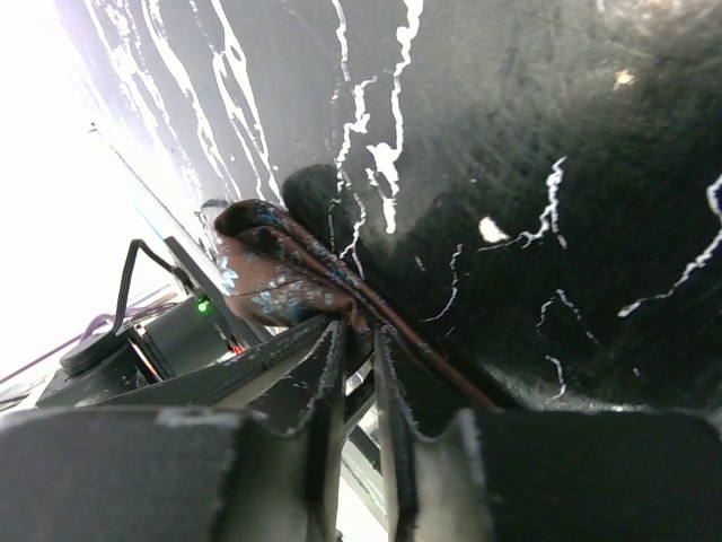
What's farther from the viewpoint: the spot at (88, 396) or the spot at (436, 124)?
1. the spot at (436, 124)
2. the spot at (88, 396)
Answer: 2
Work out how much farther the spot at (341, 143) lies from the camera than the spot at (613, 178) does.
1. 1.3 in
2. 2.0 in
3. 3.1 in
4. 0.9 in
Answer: 2
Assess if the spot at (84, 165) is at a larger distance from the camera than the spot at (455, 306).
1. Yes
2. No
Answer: 1
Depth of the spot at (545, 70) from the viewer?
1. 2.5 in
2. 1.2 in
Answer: 1
